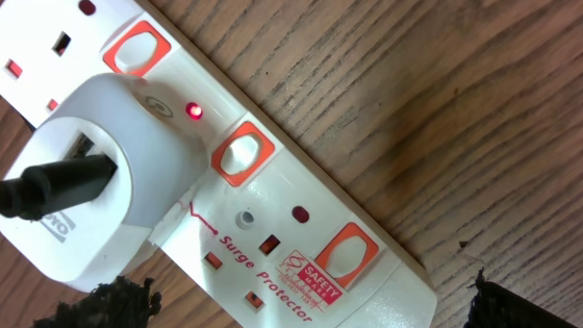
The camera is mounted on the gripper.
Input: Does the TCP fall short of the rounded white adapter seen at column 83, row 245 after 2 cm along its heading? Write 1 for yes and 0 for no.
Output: 0
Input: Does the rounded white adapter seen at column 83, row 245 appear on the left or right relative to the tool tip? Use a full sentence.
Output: To line up with the rounded white adapter seen at column 83, row 245, the gripper must shift left.
